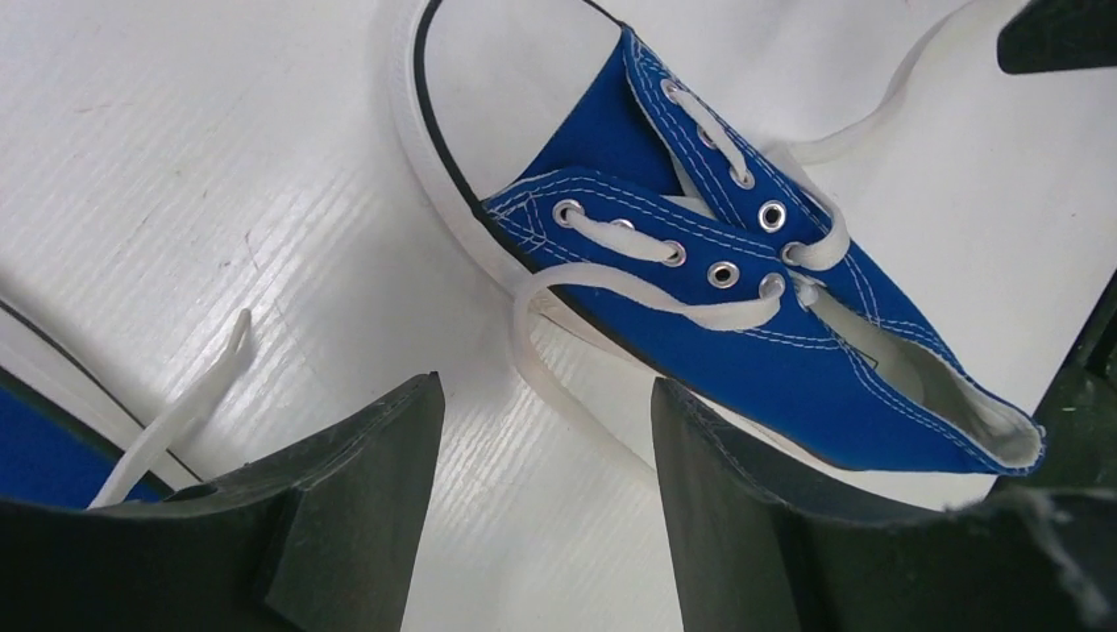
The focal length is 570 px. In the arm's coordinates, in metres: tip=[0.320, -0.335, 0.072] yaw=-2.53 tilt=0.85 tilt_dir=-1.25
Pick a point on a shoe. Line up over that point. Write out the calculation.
Shoe: pixel (602, 191)
Where the gripper would land: (501, 353)
Gap right in the picture ≈ 0.023 m
Gap up in the picture ≈ 0.054 m
Picture right, in the arm's axes = (cos(yaw), sin(yaw)) = (cos(-2.53), sin(-2.53)) = (-0.819, -0.574)
Picture up, in the arm's axes = (-sin(yaw), cos(yaw)) = (0.574, -0.819)
Move = gap right · picture right + gap up · picture up = 0.023 · (-0.819, -0.574) + 0.054 · (0.574, -0.819) = (0.012, -0.057) m
Target = tip + move = (0.320, -0.335) + (0.012, -0.057) = (0.332, -0.392) m
Distance to move = √(0.012² + (-0.057)²) = 0.058 m
Already lined up (within 0.02 m)? 0.058 ≥ 0.02, so no
